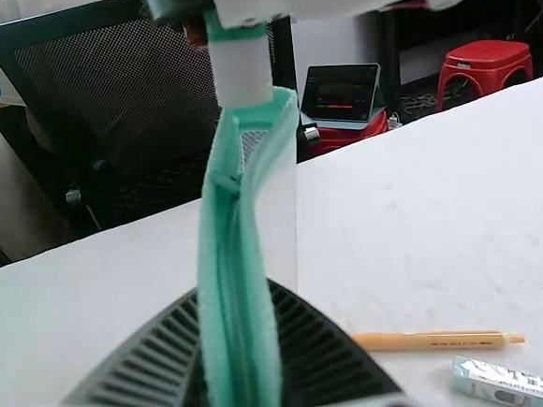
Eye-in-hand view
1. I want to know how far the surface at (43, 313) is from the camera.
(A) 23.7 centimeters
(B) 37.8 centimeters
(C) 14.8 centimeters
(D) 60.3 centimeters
B
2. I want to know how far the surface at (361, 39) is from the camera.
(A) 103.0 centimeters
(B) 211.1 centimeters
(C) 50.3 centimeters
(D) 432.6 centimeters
B
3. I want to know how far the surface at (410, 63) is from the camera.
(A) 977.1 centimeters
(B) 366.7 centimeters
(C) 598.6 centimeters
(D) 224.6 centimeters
D
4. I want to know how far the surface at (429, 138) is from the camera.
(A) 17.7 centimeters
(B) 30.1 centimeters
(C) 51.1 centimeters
C
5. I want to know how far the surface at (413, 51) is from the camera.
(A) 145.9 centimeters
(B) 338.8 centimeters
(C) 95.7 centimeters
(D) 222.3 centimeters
D
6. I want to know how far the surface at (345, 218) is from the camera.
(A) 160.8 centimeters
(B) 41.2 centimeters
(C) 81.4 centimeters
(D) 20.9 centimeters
B
